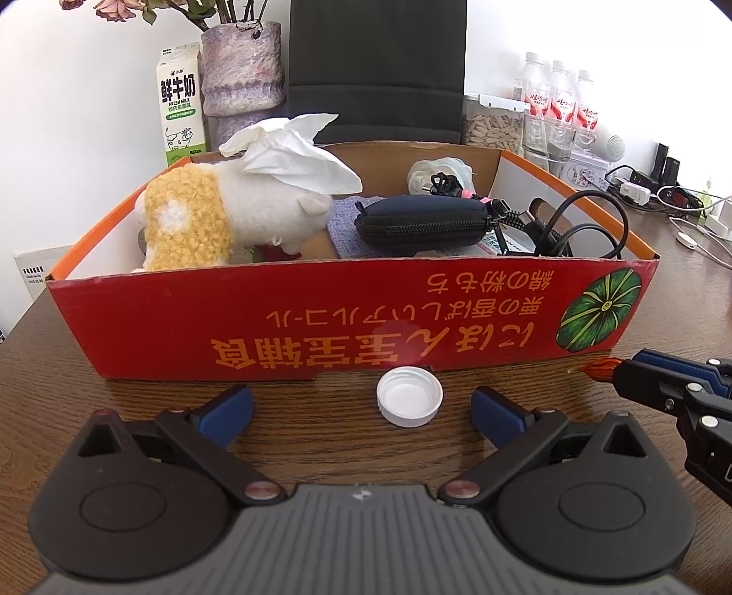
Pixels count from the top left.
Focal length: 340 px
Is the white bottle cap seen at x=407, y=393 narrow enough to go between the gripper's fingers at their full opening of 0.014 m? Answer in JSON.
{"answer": false}

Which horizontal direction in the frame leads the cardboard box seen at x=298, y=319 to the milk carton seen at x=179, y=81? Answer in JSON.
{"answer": "left"}

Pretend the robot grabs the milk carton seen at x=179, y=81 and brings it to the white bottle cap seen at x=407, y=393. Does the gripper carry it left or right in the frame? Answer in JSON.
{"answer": "right"}

